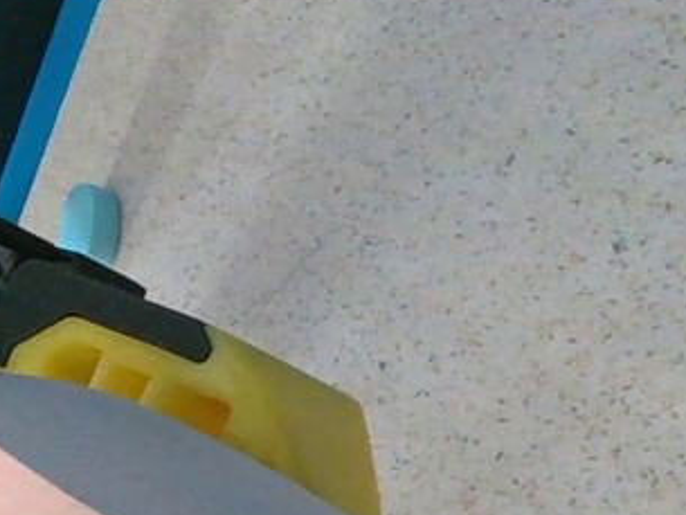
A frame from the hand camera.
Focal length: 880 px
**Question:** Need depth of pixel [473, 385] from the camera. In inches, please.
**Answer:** 14.9 in

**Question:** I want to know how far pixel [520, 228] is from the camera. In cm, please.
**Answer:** 38.5 cm

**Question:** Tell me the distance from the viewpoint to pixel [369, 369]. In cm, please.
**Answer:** 41.7 cm

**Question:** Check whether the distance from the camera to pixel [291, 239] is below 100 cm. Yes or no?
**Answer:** Yes

